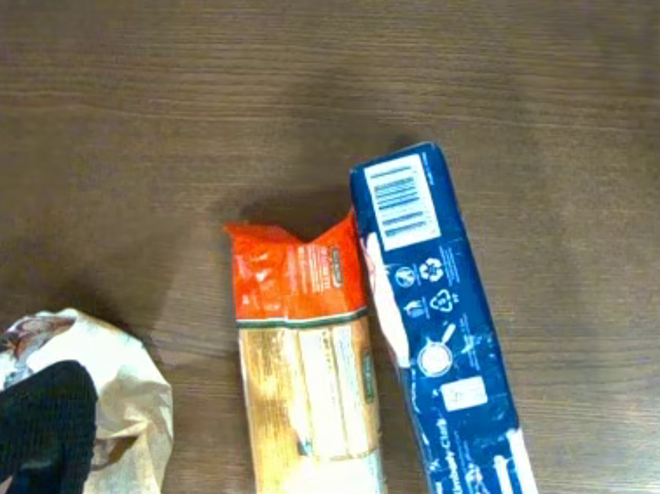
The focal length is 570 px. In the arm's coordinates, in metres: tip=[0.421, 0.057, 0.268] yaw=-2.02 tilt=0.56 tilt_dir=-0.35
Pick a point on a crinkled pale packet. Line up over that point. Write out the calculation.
Crinkled pale packet: pixel (51, 337)
Spot straight below the gripper: (424, 294)
Error right in the image ~ -0.216 m
Error up in the image ~ -0.030 m
Image right, in the arm's axes = (cos(yaw), sin(yaw)) = (cos(-2.02), sin(-2.02)) = (-0.434, -0.901)
Image up, in the arm's axes = (-sin(yaw), cos(yaw)) = (0.901, -0.434)
Move = error right * image right + error up * image up = -0.216 * (-0.434, -0.901) + (-0.030) * (0.901, -0.434) = (0.067, 0.208) m
Target = tip + move = (0.421, 0.057) + (0.067, 0.208) = (0.488, 0.265) m
Length of the move = sqrt(0.067**2 + 0.208**2) = 0.219 m
Lined up to begin with (within 0.02 m)? 0.219 >= 0.02, so no
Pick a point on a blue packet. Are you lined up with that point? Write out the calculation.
Blue packet: pixel (428, 292)
Spot straight below the gripper: (424, 294)
Error right in the image ~ 0.002 m
Error up in the image ~ 0.001 m
Image right, in the arm's axes = (cos(yaw), sin(yaw)) = (cos(-2.02), sin(-2.02)) = (-0.434, -0.901)
Image up, in the arm's axes = (-sin(yaw), cos(yaw)) = (0.901, -0.434)
Move = error right * image right + error up * image up = 0.002 * (-0.434, -0.901) + 0.001 * (0.901, -0.434) = (0.000, -0.002) m
Target = tip + move = (0.421, 0.057) + (0.000, -0.002) = (0.421, 0.055) m
Length of the move = sqrt(0.000**2 + (-0.002)**2) = 0.002 m
Lined up (within 0.02 m)? 0.002 < 0.02, so yes
